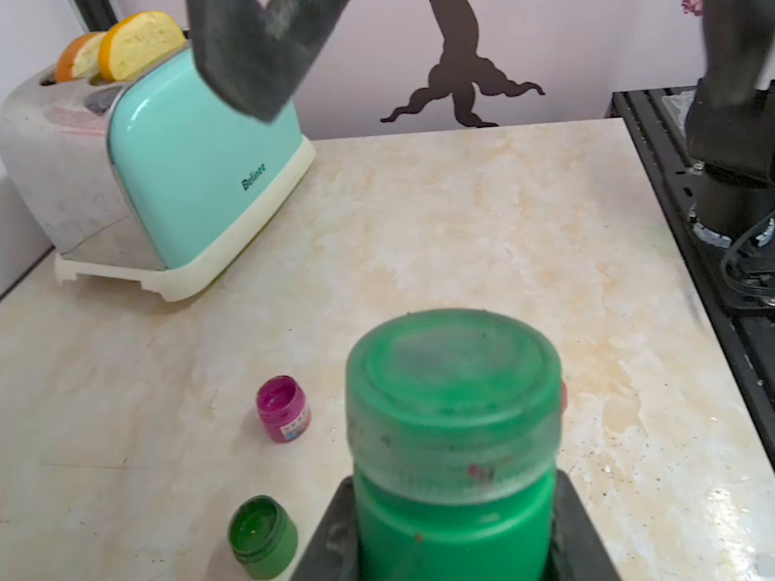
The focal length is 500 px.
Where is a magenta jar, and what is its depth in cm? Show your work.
Pixel: (281, 410)
Edge pixels: (269, 380), (298, 437)
Span in the image = sqrt((298 - 269)^2 + (437 - 380)^2) = 64 px
Physical span ≈ 4.4 cm
Depth = focal length * physical span / span in the image = 500 * 4.4 / 64 = 34.4 cm
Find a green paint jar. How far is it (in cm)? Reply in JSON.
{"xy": [450, 552], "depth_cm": 7.0}
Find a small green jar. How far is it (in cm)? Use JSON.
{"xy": [263, 538], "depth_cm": 29.3}
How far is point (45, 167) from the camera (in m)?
0.450
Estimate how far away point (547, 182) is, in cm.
59.4
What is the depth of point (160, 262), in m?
0.474
